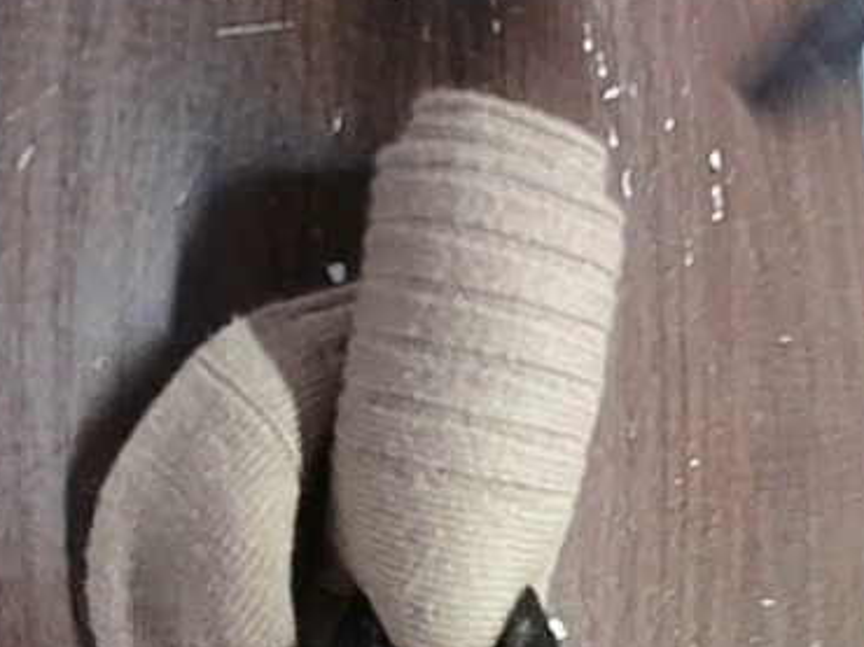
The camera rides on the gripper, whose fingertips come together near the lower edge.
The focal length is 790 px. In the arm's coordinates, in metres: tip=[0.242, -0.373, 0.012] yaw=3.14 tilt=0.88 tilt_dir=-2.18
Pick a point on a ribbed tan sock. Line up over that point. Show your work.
Ribbed tan sock: pixel (463, 414)
Where the gripper would land: (387, 603)
Error right in the picture: about -0.011 m (measured in the arm's xy plane; from this camera angle, the point appears right of the landing spot)
Error up in the picture: about 0.028 m
Picture right, in the arm's axes = (cos(yaw), sin(yaw)) = (cos(3.14), sin(3.14)) = (-1.000, 0.002)
Picture up, in the arm's axes = (-sin(yaw), cos(yaw)) = (-0.002, -1.000)
Move = error right * picture right + error up * picture up = -0.011 * (-1.000, 0.002) + 0.028 * (-0.002, -1.000) = (0.011, -0.028) m
Target = tip + move = (0.242, -0.373) + (0.011, -0.028) = (0.253, -0.401) m
Distance to move = sqrt(0.011^2 + (-0.028)^2) = 0.030 m
Lined up before moving (within 0.02 m)? 0.030 >= 0.02, so no
